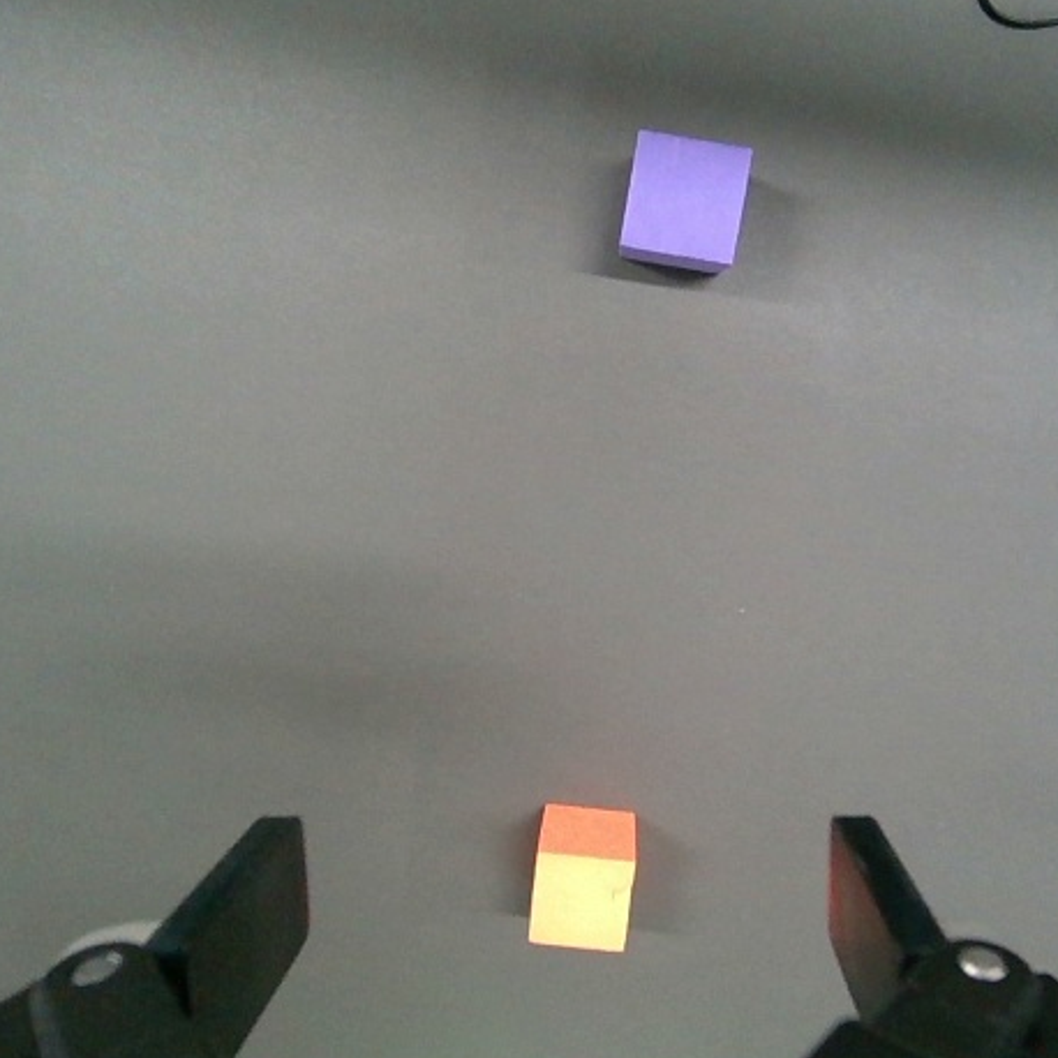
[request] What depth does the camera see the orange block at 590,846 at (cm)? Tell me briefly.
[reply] Looks like 55cm.
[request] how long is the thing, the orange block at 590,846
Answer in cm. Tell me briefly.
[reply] Maybe 8cm.
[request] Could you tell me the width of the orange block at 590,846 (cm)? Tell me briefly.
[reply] I'd put it at 6cm.
